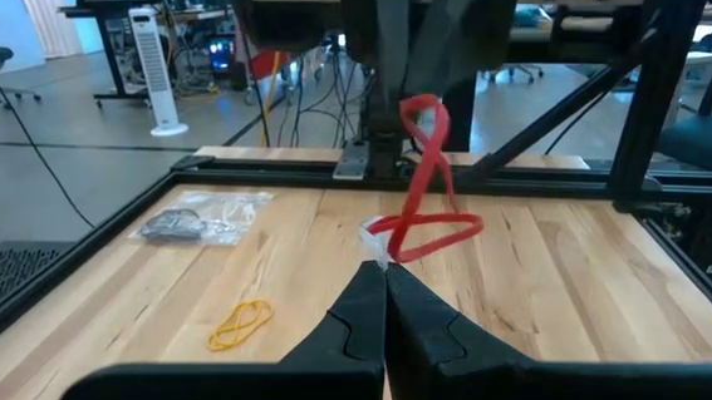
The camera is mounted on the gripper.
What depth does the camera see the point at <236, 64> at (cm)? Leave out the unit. 464.8
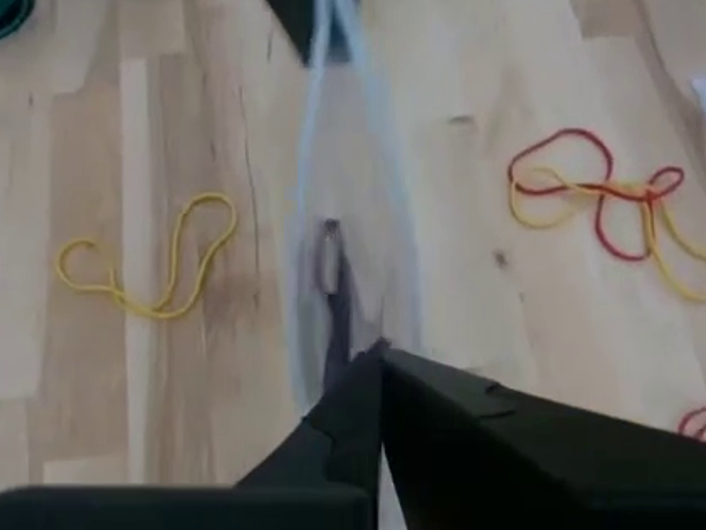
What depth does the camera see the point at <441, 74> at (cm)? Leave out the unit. 36.2
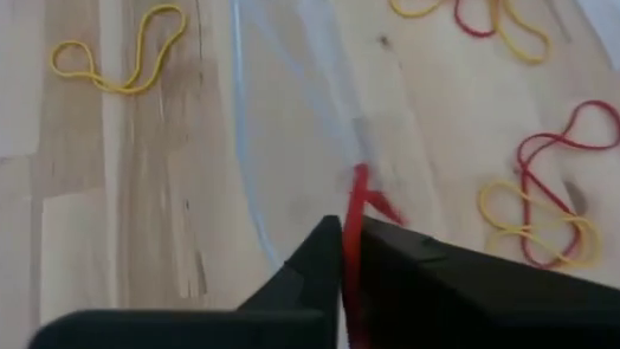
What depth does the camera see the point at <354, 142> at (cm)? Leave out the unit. 27.1
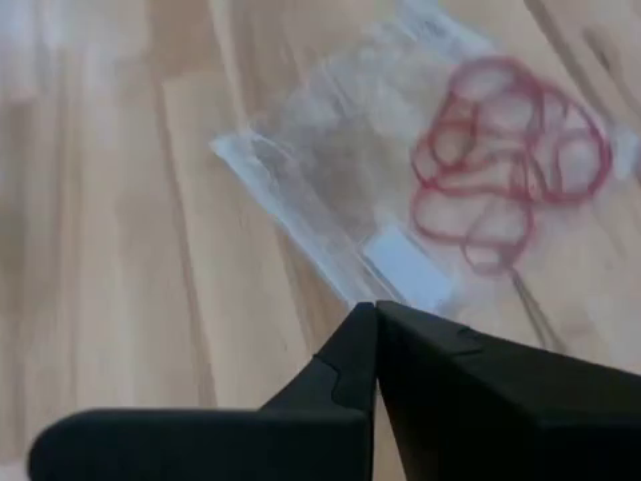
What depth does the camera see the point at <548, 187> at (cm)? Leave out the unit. 20.5
